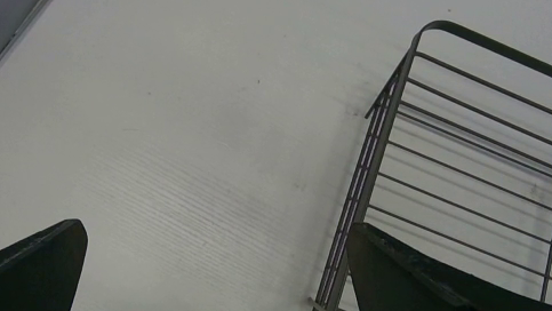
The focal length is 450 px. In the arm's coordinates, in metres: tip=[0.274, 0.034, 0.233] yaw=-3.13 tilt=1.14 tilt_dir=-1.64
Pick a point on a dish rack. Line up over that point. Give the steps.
Dish rack: pixel (480, 165)
Where the gripper would land: (180, 267)
Offset right in the image ≈ 0.278 m
Offset up in the image ≈ 0.098 m
Image right, in the arm's axes = (cos(yaw), sin(yaw)) = (cos(-3.13), sin(-3.13)) = (-1.000, -0.012)
Image up, in the arm's axes = (-sin(yaw), cos(yaw)) = (0.012, -1.000)
Move = offset right × image right + offset up × image up = 0.278 × (-1.000, -0.012) + 0.098 × (0.012, -1.000) = (-0.277, -0.101) m
Target = tip + move = (0.274, 0.034) + (-0.277, -0.101) = (-0.003, -0.067) m
Length of the move = √((-0.277)² + (-0.101)²) = 0.295 m
Lined up before the move (within 0.02 m)? 0.295 ≥ 0.02, so no
